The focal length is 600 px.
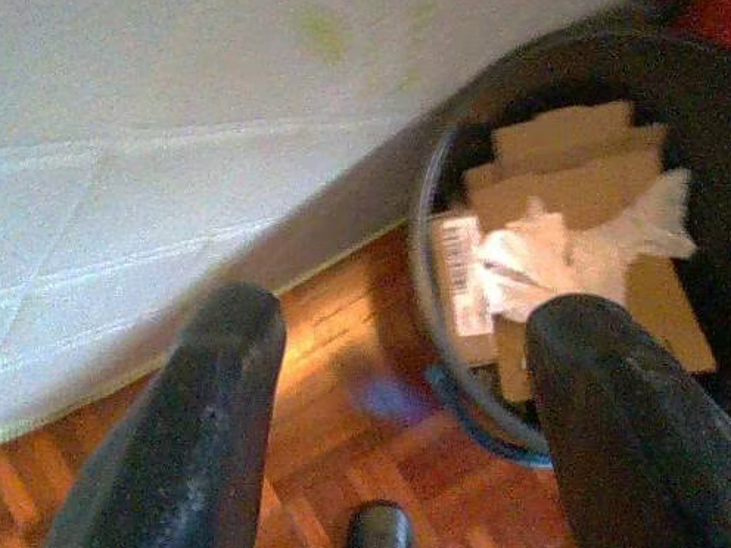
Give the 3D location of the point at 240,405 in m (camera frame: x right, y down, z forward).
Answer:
(-0.015, 0.016, 0.072)

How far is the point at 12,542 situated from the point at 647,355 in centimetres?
73.3

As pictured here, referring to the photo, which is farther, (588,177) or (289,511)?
(289,511)

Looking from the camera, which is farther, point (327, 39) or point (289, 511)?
point (289, 511)

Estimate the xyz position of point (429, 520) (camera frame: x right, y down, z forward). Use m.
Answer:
(0.067, 0.261, 0.622)

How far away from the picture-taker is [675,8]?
43.1 centimetres

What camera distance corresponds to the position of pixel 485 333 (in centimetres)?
48.6

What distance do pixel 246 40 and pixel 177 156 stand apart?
2.24 inches

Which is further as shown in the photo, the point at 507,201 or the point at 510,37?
the point at 507,201

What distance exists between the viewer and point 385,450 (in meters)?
0.634

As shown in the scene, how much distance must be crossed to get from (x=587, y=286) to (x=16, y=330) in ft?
1.392

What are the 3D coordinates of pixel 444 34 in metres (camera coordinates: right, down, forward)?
(0.034, -0.105, 0.264)

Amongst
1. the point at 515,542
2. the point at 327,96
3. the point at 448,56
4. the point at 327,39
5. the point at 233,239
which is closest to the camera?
the point at 327,39

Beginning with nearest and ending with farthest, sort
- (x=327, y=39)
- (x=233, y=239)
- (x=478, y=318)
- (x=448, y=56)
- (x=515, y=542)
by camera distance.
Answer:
(x=327, y=39) → (x=448, y=56) → (x=233, y=239) → (x=478, y=318) → (x=515, y=542)

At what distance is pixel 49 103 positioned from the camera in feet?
0.519

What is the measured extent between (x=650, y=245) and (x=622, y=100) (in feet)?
0.436

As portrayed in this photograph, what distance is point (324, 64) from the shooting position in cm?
22.4

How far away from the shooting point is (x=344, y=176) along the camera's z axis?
352 millimetres

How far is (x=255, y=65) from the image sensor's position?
198mm

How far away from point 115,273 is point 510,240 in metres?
0.337

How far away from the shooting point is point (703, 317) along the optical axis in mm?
505

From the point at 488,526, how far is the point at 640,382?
0.613 meters

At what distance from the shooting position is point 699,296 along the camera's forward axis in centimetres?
50.9
